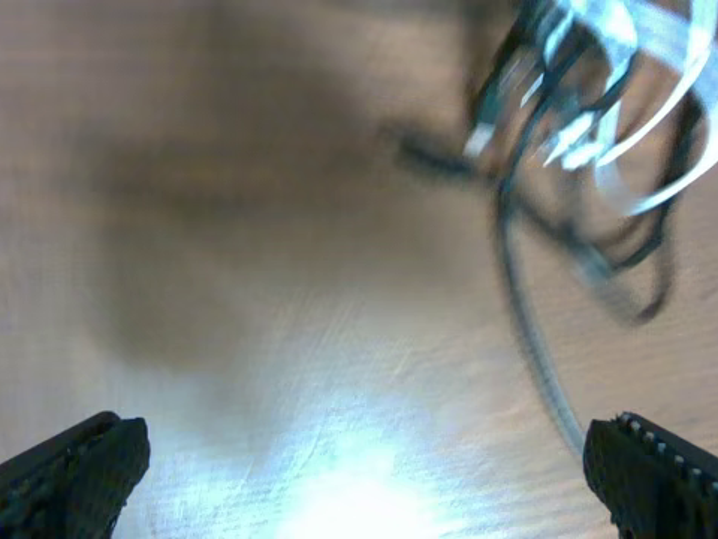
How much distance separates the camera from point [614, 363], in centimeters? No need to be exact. 21 centimeters
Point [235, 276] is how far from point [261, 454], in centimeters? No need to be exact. 7 centimeters
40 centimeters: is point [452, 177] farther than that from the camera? No
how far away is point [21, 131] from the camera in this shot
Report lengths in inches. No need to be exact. 7 inches
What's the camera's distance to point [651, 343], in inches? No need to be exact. 8 inches
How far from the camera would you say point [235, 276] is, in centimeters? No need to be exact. 18 centimeters
